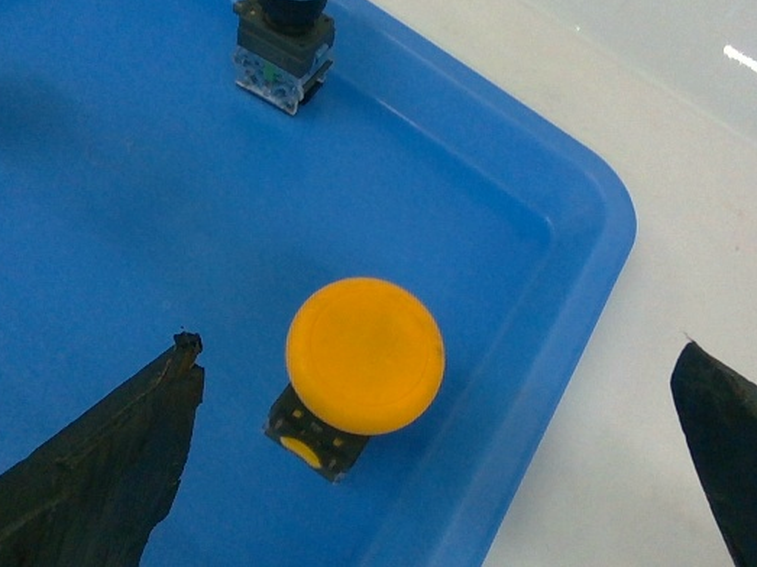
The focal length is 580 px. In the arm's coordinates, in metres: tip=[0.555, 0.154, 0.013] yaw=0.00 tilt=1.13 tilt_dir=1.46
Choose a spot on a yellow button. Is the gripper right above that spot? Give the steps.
Yellow button: pixel (362, 366)
Spot straight below the gripper: (386, 419)
Offset right in the picture ≈ -0.006 m
Offset up in the picture ≈ 0.011 m
Picture right, in the arm's axes = (cos(yaw), sin(yaw)) = (cos(0.00), sin(0.00)) = (1.000, 0.000)
Picture up, in the arm's axes = (-sin(yaw), cos(yaw)) = (0.000, 1.000)
Move = offset right × picture right + offset up × picture up = -0.006 × (1.000, 0.000) + 0.011 × (0.000, 1.000) = (-0.006, 0.011) m
Target = tip + move = (0.555, 0.154) + (-0.006, 0.011) = (0.549, 0.165) m
Distance to move = √((-0.006)² + 0.011²) = 0.013 m
Lined up (within 0.02 m)? 0.013 < 0.02, so yes
